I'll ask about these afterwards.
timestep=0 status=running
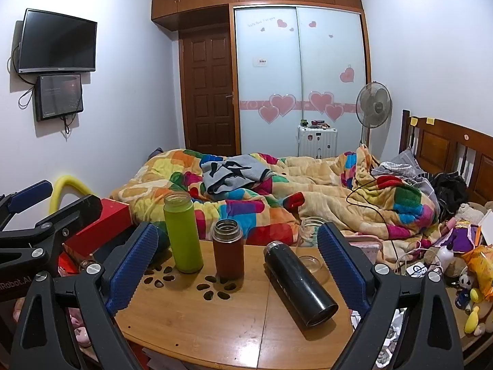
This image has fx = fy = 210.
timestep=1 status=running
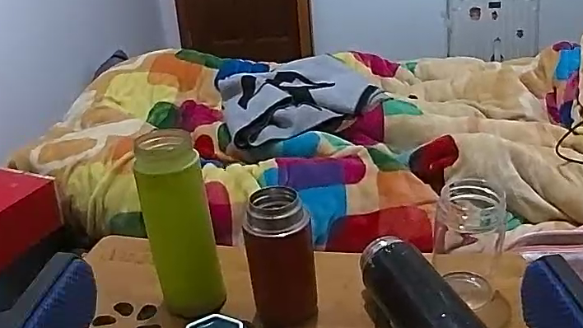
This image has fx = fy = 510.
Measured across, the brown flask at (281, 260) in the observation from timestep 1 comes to 5.9 cm.
